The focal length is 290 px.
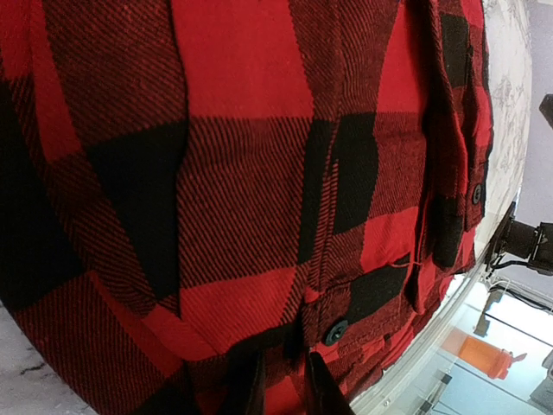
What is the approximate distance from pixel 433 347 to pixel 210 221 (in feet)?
1.180

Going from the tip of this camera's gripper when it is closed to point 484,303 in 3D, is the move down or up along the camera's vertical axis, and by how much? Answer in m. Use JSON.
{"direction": "down", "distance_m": 0.199}

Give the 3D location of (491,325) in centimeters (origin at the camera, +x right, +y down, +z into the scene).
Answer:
(205.8, 110.3, 221.4)

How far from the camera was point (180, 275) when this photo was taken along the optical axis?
0.194 feet

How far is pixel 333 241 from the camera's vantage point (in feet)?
0.282

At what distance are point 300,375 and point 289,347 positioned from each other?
0.067ft

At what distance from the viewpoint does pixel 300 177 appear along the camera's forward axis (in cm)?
6.9

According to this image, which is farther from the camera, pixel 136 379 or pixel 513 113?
pixel 513 113

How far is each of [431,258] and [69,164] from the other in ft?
0.523

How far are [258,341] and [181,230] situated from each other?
43mm

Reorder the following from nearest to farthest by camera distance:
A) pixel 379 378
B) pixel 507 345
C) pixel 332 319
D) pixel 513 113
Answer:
1. pixel 332 319
2. pixel 379 378
3. pixel 513 113
4. pixel 507 345

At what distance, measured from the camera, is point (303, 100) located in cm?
6.4

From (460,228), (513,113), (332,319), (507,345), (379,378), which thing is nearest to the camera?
(332,319)

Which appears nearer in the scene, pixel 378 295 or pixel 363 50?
pixel 363 50

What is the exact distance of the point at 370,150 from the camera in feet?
0.275

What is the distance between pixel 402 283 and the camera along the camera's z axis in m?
0.119

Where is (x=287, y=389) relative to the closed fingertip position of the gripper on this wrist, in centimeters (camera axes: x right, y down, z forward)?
(0.1, 1.5, 0.6)

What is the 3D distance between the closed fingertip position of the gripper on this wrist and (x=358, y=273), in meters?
0.041

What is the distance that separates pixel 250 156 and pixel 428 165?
8.5 cm

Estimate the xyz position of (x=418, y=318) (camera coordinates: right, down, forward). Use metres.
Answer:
(0.094, 0.072, 0.177)

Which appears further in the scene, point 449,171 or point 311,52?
point 449,171

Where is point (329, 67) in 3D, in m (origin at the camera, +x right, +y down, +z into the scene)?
(0.012, -0.035, 0.064)

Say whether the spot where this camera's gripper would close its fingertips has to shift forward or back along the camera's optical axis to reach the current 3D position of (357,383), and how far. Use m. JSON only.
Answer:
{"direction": "forward", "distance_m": 0.047}

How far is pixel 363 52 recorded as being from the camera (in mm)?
68

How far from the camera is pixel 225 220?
0.062m

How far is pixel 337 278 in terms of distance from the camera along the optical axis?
0.092m
